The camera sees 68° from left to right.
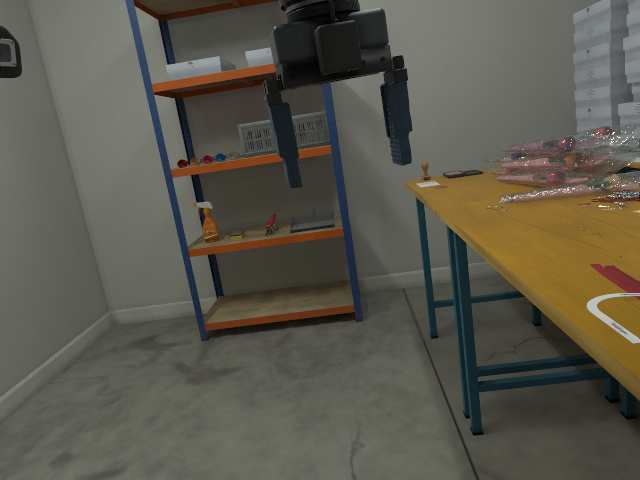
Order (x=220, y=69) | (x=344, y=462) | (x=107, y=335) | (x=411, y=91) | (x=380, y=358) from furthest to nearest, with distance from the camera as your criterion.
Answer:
1. (x=107, y=335)
2. (x=411, y=91)
3. (x=220, y=69)
4. (x=380, y=358)
5. (x=344, y=462)

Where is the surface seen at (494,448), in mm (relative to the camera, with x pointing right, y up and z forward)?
(537, -642, 1466)

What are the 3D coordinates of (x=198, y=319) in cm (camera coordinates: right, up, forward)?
(-66.5, -43.5, 260.5)

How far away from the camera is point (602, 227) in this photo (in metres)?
0.958

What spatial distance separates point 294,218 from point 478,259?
1163 mm

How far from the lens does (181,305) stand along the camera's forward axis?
3.062m

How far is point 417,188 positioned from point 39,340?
6.599 ft

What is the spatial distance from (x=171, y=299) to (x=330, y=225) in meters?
1.233

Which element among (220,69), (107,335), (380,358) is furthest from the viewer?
(107,335)

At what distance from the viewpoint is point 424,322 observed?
2434 mm

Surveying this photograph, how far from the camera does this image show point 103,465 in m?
1.680

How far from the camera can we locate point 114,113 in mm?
2816

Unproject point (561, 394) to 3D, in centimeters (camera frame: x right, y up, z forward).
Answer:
(85.1, -54.5, 167.8)

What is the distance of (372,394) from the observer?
1.860 meters

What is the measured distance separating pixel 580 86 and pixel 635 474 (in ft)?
4.944

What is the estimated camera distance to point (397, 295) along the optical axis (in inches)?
112.80

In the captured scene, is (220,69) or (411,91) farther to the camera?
(411,91)

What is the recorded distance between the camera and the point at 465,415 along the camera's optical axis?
5.335 ft

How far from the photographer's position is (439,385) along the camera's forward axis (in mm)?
1850

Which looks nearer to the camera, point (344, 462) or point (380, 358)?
point (344, 462)

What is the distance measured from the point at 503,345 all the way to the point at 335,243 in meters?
1.196

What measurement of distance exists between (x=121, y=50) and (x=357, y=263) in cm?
186.1
